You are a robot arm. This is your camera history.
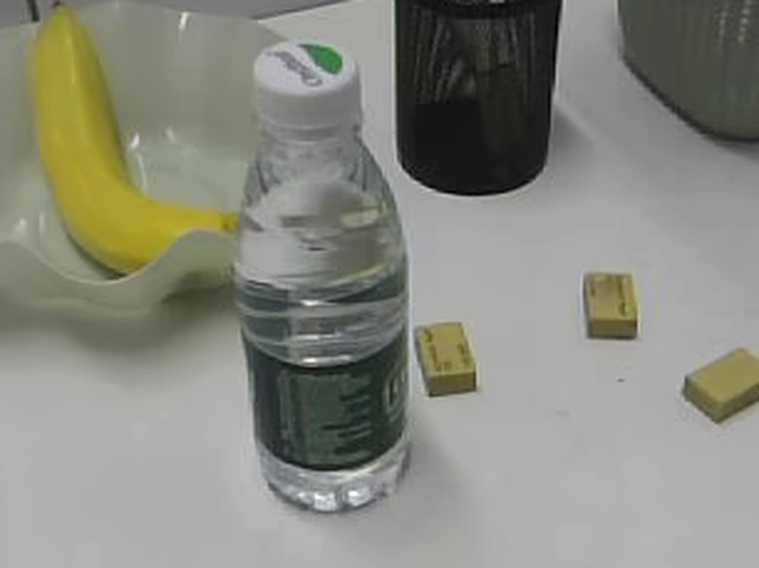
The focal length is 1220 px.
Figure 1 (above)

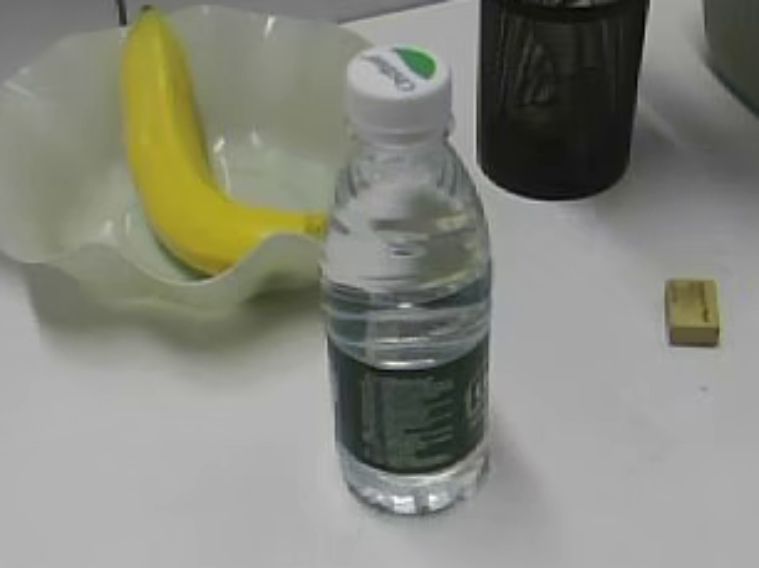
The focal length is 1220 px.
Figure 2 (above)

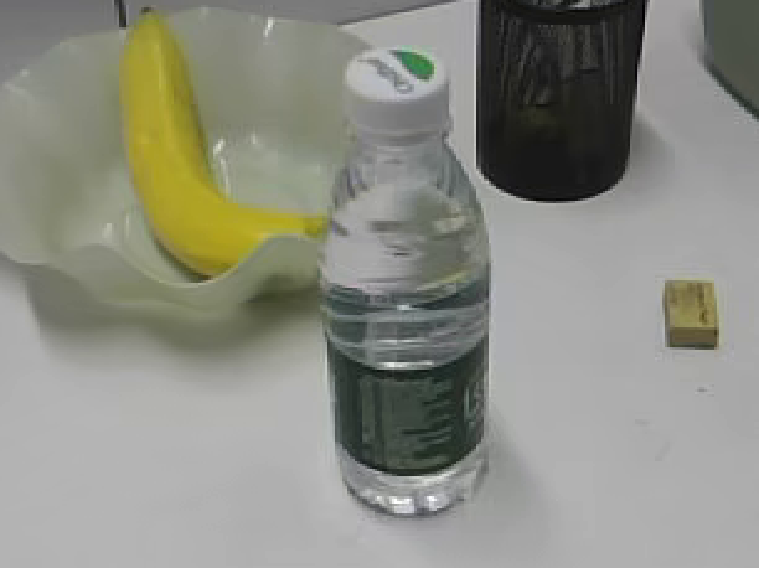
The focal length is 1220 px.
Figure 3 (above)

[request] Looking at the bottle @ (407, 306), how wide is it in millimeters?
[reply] 54 millimetres
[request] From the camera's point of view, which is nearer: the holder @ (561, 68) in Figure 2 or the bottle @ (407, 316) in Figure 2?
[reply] the bottle
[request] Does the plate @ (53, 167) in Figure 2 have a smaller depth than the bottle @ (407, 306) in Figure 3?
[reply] no
